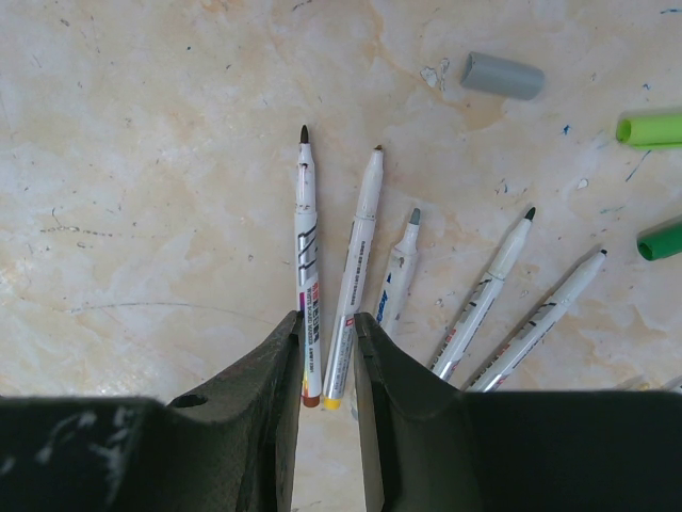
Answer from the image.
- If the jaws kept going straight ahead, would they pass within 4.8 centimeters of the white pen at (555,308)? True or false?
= false
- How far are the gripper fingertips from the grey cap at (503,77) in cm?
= 11.4
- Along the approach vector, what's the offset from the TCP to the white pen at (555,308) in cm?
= 2.7
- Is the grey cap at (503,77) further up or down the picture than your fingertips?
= up
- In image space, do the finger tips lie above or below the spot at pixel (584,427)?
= above
